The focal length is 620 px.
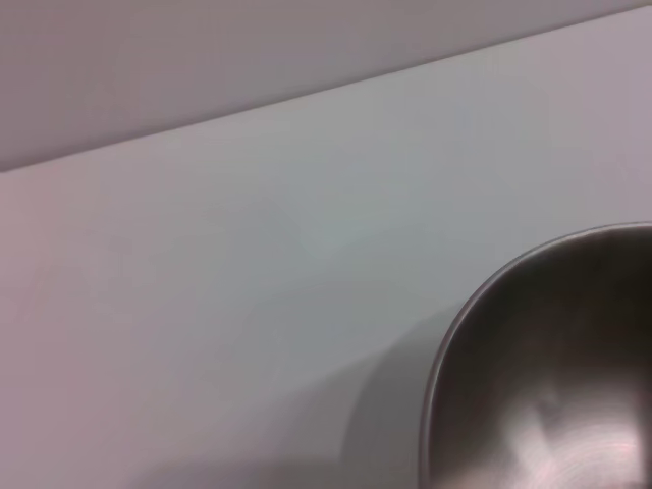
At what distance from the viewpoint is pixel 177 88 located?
413 millimetres

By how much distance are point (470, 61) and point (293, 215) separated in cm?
20.9

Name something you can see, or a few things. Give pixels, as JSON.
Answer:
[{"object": "bowl", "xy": [550, 378]}]

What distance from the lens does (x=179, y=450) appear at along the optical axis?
11.42 inches

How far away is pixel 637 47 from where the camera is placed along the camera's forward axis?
49.8 cm

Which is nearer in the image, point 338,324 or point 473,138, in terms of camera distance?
point 338,324

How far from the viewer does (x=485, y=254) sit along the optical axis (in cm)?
36.2

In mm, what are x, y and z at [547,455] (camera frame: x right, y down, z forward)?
(99, 91, 272)

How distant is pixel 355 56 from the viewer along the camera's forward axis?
1.491 feet

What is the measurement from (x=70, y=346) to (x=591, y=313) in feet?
0.827

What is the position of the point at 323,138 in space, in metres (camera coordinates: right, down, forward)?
(0.003, -0.076, 0.431)

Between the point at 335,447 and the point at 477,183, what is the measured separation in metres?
0.197

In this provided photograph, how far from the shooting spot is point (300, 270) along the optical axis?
0.357 m

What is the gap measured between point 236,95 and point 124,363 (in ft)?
0.685

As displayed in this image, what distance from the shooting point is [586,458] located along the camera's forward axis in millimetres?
277

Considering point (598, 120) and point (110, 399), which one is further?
point (598, 120)

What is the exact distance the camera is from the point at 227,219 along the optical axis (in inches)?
15.05

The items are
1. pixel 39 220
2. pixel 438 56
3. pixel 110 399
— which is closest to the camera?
pixel 110 399
